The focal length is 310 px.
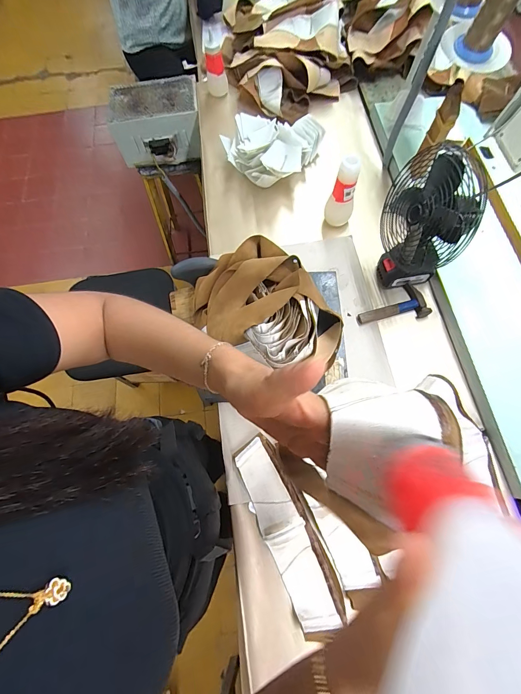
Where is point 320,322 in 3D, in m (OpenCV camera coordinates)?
(0.139, -0.058, 0.721)

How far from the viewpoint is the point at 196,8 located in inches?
46.74

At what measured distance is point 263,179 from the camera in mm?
836

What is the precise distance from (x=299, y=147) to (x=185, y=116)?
44.2cm

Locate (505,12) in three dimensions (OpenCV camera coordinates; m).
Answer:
(0.416, -0.568, 0.526)

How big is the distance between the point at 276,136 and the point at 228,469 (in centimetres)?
81.1

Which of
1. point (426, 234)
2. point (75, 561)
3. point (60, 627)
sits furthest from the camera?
point (426, 234)

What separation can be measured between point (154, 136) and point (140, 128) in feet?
0.15

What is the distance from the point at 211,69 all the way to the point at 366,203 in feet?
2.08

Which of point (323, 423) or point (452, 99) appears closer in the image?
point (323, 423)

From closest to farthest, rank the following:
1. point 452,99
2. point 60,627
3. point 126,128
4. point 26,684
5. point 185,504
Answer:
1. point 26,684
2. point 60,627
3. point 185,504
4. point 452,99
5. point 126,128

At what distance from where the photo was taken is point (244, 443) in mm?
636

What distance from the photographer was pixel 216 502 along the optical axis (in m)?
0.47

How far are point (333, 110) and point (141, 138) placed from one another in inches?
25.06

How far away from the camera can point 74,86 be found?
2.01 meters

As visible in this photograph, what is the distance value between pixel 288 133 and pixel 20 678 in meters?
0.97

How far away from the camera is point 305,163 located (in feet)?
2.92

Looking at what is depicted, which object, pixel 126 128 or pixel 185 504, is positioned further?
pixel 126 128

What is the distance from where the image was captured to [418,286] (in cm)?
74.5

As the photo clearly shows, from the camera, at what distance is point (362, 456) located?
0.678 ft

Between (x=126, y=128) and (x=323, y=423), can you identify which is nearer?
(x=323, y=423)

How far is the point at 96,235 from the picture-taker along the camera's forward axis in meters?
1.72

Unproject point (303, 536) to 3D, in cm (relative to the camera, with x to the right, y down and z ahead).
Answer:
(7.7, 33.9, 55.4)
